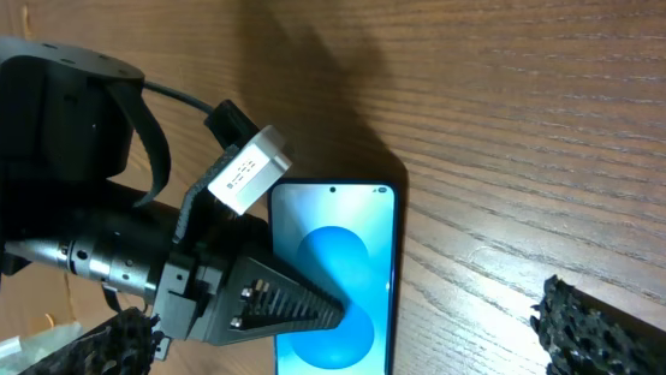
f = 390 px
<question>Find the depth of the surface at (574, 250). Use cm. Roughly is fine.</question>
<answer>18 cm</answer>
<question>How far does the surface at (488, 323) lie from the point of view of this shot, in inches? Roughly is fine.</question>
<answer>8 in</answer>
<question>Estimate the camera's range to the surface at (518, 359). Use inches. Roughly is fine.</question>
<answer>8 in</answer>
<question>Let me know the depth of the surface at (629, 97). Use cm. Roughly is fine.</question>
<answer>15 cm</answer>
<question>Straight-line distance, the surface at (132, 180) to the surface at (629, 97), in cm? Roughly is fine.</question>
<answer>52 cm</answer>
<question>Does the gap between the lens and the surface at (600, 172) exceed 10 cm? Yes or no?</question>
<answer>yes</answer>
